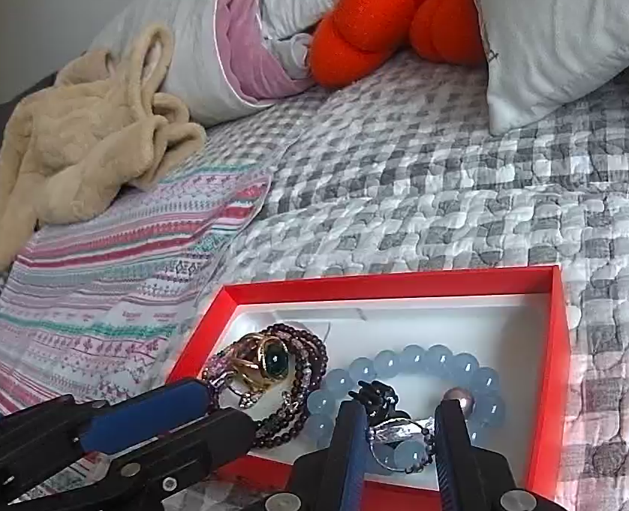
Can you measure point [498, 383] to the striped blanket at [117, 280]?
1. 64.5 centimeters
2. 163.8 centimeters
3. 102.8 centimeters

1.

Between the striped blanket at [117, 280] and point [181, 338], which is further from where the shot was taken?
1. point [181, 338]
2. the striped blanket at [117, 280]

2.

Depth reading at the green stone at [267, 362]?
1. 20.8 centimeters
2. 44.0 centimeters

1.

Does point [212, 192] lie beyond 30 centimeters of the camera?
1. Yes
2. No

1.

